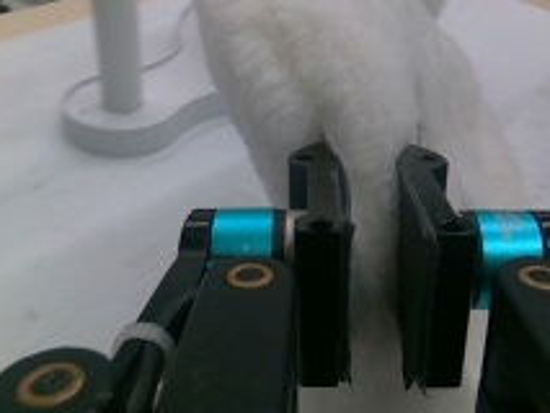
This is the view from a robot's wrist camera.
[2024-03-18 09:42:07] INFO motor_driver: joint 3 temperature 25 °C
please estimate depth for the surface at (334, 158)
Around 110 millimetres.
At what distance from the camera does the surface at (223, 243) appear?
Around 89 millimetres.
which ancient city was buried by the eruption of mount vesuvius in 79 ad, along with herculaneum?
pompeii
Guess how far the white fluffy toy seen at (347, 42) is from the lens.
Around 121 millimetres.
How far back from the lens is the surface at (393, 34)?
Around 137 millimetres.
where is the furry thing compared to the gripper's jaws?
the furry thing is just beyond the two black jaws, with part of it showing in the gap between them.
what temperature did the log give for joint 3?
25 °c
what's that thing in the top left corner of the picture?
it's a white upright post on a rounded base, with a thin cable behind it.
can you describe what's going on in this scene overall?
a black gripper with shiny blue cylindrical parts is reaching toward something white and fuzzy, which looks like a plush toy. it's all over a pale white surface, and a white stand with a round base sits off to the left.
